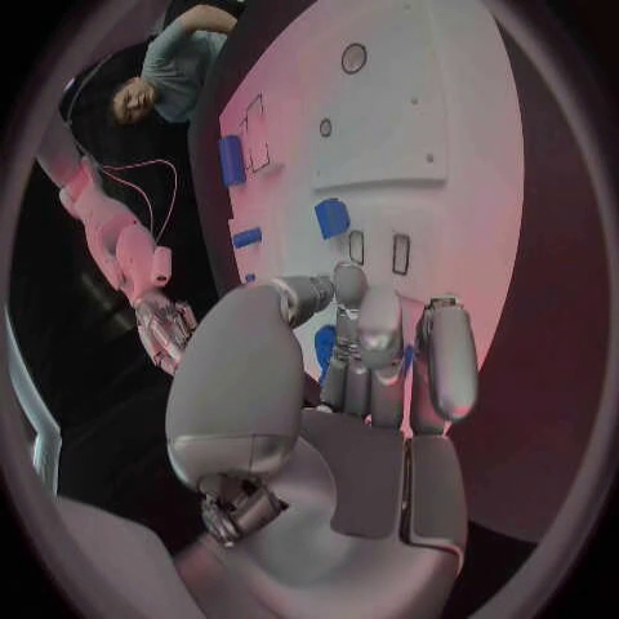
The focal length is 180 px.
**Which one is farther, camera-wise: the spot at (372, 277) or the spot at (192, 280)? Format: JSON**
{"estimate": "spot at (192, 280)"}

**What's the distance to the spot at (386, 210) from the camera position? In cm, please. Format: JSON**
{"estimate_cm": 11.0}

**Need depth of the spot at (450, 183) from the camera. In cm, please. Format: JSON**
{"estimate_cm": 7.5}

